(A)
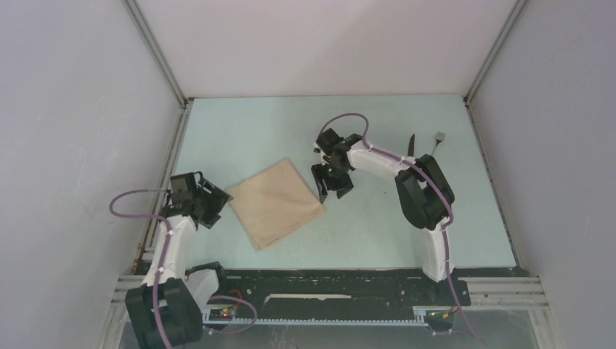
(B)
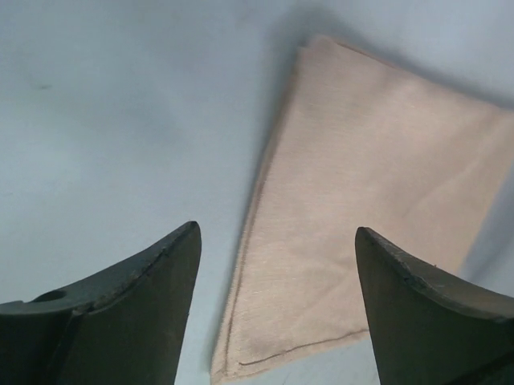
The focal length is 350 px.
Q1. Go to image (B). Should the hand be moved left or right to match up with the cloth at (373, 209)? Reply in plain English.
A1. Right!

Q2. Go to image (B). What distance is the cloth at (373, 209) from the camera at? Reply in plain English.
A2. I'd estimate 10.8 inches.

